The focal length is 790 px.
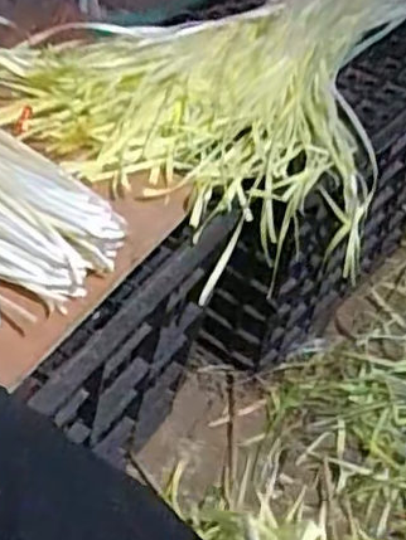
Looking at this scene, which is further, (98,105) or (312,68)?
(312,68)

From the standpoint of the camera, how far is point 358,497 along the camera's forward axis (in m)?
0.845

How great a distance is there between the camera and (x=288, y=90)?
88.0cm

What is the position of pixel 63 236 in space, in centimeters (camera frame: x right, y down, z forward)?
(-10.5, -2.5, 59.1)

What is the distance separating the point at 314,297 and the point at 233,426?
20.1cm

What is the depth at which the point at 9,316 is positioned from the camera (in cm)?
58.3

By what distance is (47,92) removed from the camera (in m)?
0.766

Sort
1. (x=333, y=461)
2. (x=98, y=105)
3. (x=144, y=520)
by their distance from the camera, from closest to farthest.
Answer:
(x=144, y=520), (x=98, y=105), (x=333, y=461)

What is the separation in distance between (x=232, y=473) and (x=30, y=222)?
0.415m

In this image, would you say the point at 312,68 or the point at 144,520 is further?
the point at 312,68

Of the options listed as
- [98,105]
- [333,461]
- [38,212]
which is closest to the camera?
[38,212]

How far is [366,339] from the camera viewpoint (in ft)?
3.385

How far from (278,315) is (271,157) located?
0.618 ft

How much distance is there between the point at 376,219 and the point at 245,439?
36.4 centimetres

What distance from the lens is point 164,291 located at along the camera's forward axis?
2.163 feet

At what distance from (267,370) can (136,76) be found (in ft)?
1.240

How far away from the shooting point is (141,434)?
880 mm

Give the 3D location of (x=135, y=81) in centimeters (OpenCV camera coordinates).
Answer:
(-6.9, -19.0, 81.6)

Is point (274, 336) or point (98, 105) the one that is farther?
point (274, 336)

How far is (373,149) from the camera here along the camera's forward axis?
35.35 inches

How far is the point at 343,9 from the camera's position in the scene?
1.079 meters

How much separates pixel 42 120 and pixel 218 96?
0.198m

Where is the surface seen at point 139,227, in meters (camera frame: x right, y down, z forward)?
(-0.056, -0.036, 0.686)
